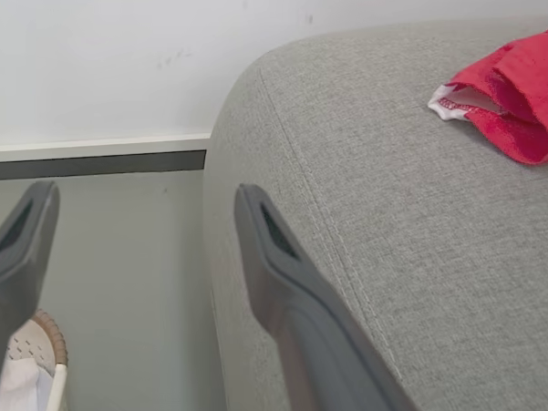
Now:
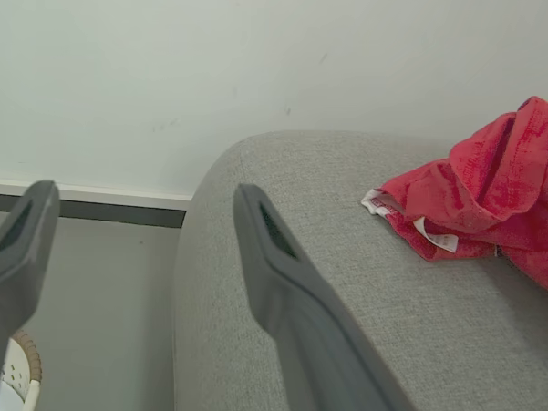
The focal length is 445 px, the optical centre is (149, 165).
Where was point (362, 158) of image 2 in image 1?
[416, 51]
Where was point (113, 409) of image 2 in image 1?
[158, 373]
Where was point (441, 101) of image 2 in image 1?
out of view
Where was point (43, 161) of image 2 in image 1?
[45, 119]
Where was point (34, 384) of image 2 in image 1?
[60, 368]
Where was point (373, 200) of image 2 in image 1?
[442, 100]
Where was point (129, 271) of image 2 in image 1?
[156, 223]
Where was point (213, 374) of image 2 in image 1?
[262, 346]
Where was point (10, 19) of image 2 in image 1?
out of view
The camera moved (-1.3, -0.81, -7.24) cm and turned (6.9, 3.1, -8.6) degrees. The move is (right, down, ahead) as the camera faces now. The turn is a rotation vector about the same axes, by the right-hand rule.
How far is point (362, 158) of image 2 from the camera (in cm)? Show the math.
Same point in image 1: (416, 51)
Lens distortion: too large to triangulate
Depth by eye ≈ 40.2 cm
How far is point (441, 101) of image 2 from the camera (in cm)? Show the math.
Same point in image 1: out of view, so can't triangulate
Depth by eye ≈ 69.6 cm
